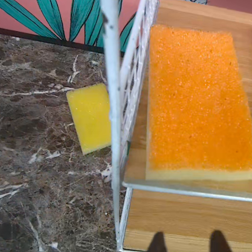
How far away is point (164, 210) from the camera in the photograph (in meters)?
0.37

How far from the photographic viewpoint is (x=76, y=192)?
0.41 m

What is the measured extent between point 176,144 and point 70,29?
494 mm

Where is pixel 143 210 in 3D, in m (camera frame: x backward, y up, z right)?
(-0.375, -0.115, 0.029)

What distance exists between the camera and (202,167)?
0.14 meters

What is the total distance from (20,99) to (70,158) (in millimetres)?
145

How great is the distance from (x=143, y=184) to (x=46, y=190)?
0.29 m

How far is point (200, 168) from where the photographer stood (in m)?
0.14

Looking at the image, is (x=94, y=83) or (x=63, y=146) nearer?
(x=63, y=146)

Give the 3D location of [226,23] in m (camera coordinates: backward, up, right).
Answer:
(-0.226, 0.098, 0.101)

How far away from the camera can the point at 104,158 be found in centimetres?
43.3

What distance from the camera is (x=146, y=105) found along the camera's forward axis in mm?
177

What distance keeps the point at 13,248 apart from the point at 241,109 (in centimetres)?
34.9

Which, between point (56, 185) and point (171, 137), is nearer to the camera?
point (171, 137)

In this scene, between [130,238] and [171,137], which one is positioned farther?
[130,238]

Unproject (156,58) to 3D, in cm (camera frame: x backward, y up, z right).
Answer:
(-17.6, 4.7, 2.3)

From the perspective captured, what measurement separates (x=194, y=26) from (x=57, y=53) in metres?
0.39

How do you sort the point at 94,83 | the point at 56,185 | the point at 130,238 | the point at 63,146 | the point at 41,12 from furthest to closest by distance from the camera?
the point at 41,12
the point at 94,83
the point at 63,146
the point at 56,185
the point at 130,238

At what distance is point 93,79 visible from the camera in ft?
1.69

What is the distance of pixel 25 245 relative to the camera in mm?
377

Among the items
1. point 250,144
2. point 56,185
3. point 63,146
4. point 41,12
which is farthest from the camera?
point 41,12

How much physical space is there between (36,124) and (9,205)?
12.6 cm

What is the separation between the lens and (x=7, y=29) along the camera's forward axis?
60.6 centimetres
